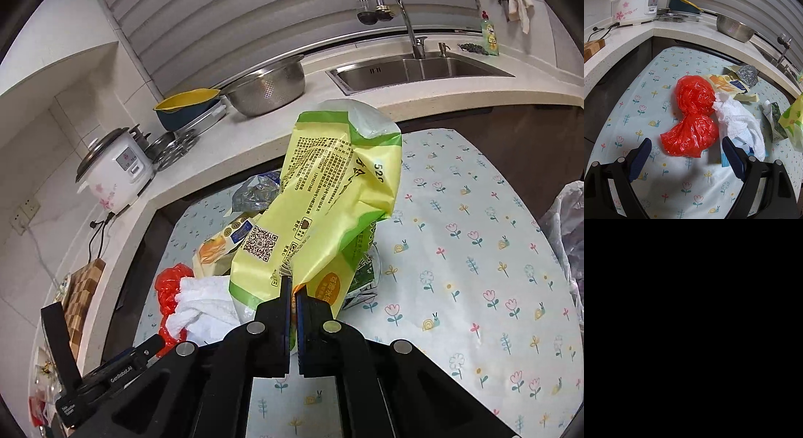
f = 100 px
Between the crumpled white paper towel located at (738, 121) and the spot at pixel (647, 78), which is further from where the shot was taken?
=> the spot at pixel (647, 78)
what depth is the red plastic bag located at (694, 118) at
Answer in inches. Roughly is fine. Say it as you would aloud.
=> six inches
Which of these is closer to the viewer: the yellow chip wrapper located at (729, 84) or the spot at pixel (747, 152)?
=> the spot at pixel (747, 152)
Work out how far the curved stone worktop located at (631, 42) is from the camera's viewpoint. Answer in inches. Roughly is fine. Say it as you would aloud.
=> nine inches
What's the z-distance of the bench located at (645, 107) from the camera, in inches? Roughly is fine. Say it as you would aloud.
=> seven inches
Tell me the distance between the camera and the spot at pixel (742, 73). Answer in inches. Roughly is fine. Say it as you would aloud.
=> ten inches
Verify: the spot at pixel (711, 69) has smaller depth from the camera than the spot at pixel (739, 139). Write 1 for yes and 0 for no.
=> 0
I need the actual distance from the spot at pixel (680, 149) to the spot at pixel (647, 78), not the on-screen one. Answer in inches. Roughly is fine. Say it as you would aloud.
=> eight inches
